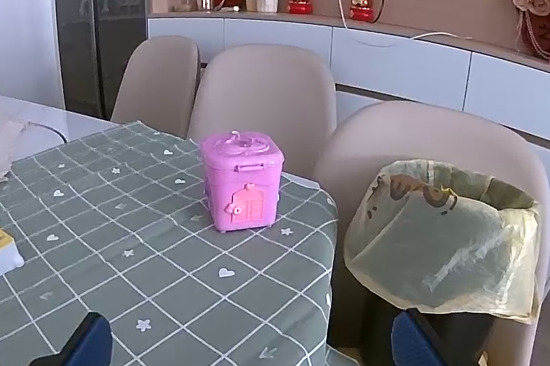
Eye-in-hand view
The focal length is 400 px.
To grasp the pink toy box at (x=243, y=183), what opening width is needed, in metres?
Around 0.080 metres across.

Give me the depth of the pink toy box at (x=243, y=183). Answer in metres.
The camera is 0.414 metres from the pink toy box at (x=243, y=183).

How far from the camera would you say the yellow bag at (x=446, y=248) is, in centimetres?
About 37.4 centimetres.

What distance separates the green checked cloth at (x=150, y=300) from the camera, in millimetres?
It's about 350 millimetres away.

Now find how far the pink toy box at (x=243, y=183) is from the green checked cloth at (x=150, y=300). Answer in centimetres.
approx 15.2 centimetres

